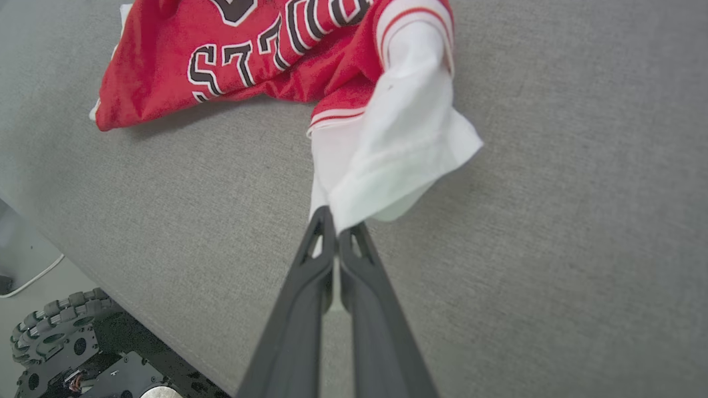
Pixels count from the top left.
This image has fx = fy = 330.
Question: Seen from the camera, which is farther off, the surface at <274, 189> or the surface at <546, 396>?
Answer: surface at <274, 189>

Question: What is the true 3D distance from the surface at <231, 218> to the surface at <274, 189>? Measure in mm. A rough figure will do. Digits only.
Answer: 40

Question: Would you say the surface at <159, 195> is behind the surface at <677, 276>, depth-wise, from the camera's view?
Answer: yes

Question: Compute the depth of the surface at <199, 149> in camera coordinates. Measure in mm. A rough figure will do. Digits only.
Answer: 259

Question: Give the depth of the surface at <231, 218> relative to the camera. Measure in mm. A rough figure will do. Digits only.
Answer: 239

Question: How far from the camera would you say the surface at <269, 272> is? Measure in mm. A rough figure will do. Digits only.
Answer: 223

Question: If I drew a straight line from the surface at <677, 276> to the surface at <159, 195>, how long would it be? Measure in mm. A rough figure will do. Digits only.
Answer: 346

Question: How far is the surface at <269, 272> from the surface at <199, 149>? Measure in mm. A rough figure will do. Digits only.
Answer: 120

